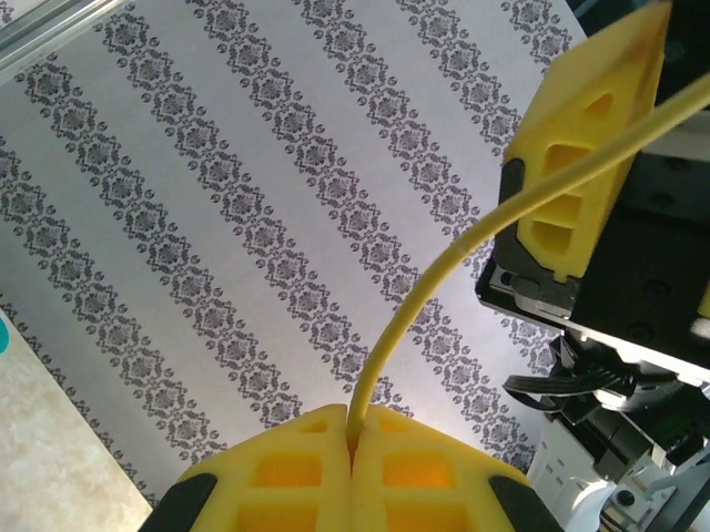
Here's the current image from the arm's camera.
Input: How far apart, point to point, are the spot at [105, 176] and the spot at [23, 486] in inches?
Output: 16.3 inches.
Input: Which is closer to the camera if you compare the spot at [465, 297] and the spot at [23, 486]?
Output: The spot at [23, 486].
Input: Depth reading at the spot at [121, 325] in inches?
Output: 25.8 inches.
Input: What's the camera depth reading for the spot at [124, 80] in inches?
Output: 25.1 inches.
